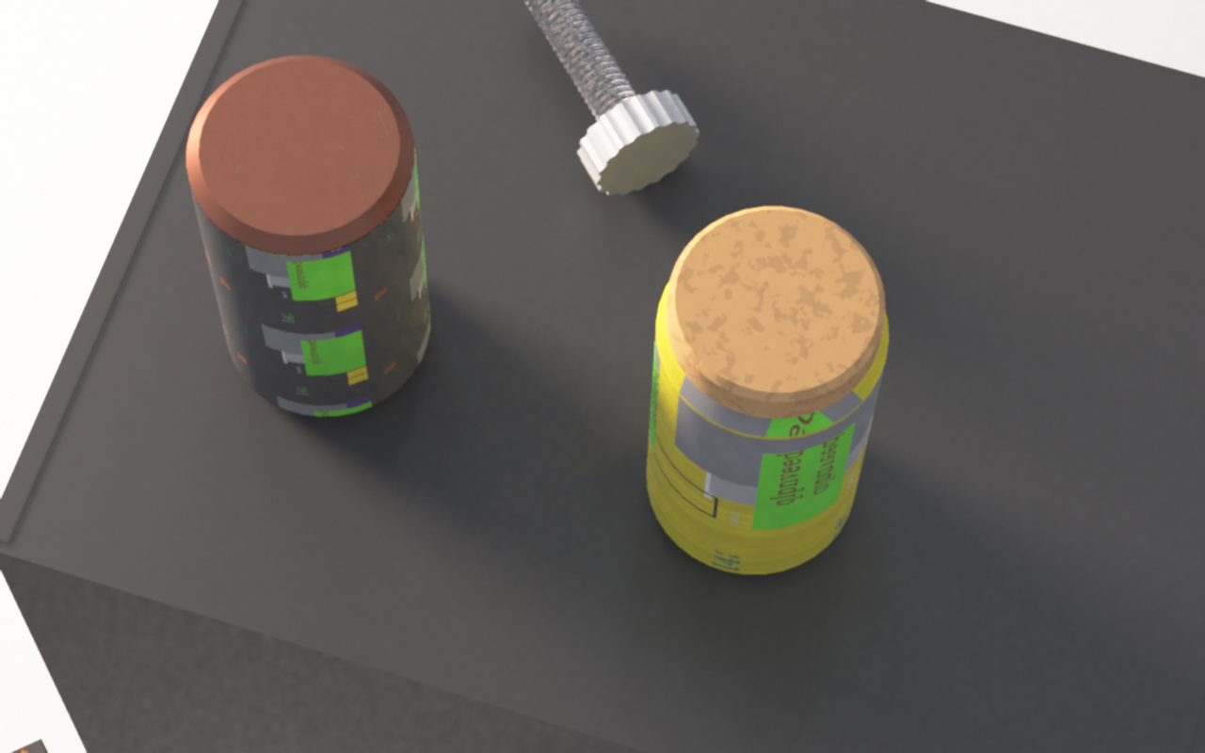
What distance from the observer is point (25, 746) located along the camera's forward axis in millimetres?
1416

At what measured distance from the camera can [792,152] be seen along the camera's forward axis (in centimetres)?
100.5

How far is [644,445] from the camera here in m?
0.96

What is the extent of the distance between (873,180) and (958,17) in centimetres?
7.8

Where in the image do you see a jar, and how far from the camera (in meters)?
[763,388], 0.822 meters

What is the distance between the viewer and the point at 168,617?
94.7cm

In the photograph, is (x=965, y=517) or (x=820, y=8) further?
(x=820, y=8)

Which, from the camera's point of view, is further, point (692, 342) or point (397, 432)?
point (397, 432)

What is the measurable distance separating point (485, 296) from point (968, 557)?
0.585ft

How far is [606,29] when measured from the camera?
3.360ft

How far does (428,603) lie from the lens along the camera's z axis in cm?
93.6

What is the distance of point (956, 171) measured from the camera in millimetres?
1003

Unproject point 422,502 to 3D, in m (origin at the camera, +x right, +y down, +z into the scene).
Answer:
(-0.057, 0.040, 0.950)

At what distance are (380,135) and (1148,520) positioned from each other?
0.28 metres

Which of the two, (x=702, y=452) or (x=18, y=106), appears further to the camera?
(x=18, y=106)

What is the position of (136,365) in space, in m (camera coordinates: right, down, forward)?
(-0.150, -0.004, 0.969)

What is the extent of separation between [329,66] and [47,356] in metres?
0.71

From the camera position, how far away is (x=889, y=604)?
3.076ft
